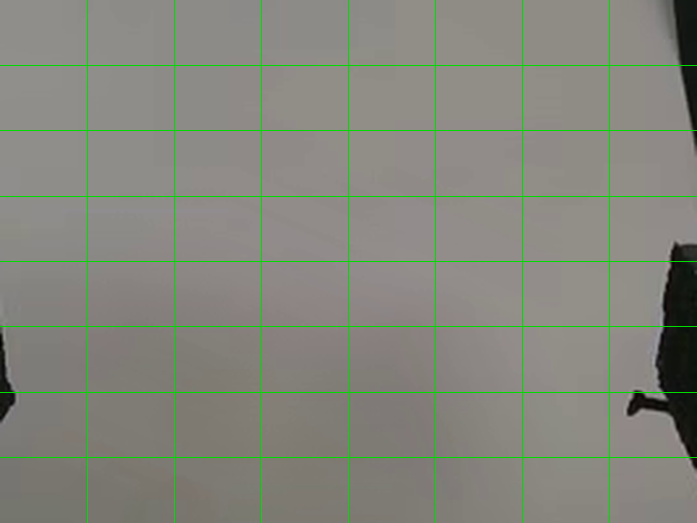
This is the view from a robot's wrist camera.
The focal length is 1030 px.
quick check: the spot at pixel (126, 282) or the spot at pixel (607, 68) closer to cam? The spot at pixel (126, 282).
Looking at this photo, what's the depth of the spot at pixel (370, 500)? 0.294 m.
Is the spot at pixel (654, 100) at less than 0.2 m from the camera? No.
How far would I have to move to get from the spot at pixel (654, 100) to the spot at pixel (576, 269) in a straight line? 0.094 m.
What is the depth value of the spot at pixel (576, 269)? 0.344 m.
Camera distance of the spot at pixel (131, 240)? 0.357 m.
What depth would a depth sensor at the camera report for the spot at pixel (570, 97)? 0.397 m.
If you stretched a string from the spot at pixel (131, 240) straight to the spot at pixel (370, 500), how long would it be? 0.128 m.
